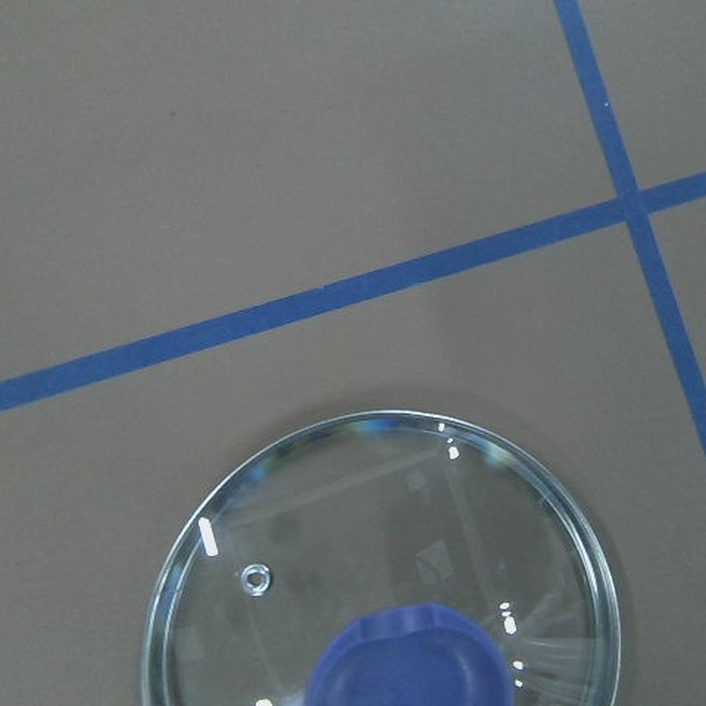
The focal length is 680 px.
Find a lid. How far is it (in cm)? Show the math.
Pixel: (396, 500)
Endpoints: (166, 558), (606, 558)
Size in pixels = 606 - 166 = 440 px
Actual size ≈ 16.5 cm
Depth = focal length × actual size / size in pixels = 680 × 16.5 / 440 = 25.5 cm
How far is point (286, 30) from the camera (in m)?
0.262
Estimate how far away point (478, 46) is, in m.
0.274
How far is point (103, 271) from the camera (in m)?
0.247
